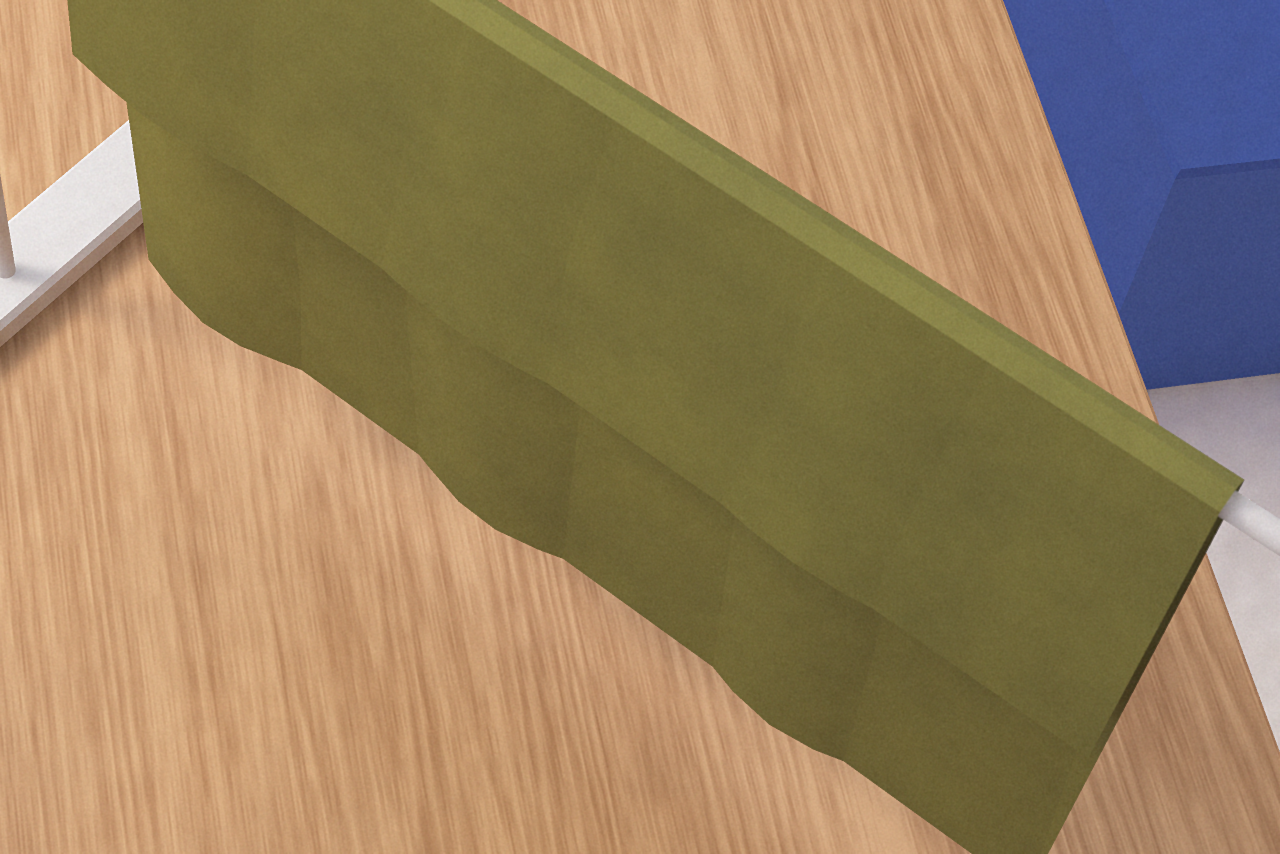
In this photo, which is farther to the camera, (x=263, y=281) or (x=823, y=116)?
(x=823, y=116)

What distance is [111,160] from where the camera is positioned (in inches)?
36.93

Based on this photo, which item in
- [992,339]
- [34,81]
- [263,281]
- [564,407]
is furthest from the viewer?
[34,81]

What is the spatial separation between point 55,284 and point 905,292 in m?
0.404

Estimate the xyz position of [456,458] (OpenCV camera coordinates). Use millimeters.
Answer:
(-55, 9, 810)

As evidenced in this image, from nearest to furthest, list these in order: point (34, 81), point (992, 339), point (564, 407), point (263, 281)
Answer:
point (992, 339) → point (564, 407) → point (263, 281) → point (34, 81)

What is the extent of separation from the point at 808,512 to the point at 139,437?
303 mm

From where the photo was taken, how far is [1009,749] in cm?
72.5

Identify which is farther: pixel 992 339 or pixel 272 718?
pixel 272 718

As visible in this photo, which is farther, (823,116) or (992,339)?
(823,116)

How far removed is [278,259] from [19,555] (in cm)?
14.2

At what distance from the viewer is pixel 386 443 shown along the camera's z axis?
89.9 centimetres

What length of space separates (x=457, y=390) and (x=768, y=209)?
194 mm

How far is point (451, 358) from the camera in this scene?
77.0cm

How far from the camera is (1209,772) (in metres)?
0.861

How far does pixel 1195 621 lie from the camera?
2.925 feet

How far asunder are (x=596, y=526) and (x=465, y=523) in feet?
0.339

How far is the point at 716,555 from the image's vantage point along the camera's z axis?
0.757 meters

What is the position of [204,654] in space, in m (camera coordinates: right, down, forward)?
(-0.137, 0.072, 0.850)

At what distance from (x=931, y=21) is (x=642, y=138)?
0.433 metres

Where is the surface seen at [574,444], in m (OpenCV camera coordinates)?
(-0.019, 0.005, 0.766)

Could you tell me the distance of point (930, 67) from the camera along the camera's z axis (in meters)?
1.014

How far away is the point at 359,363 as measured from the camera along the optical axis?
0.820 metres
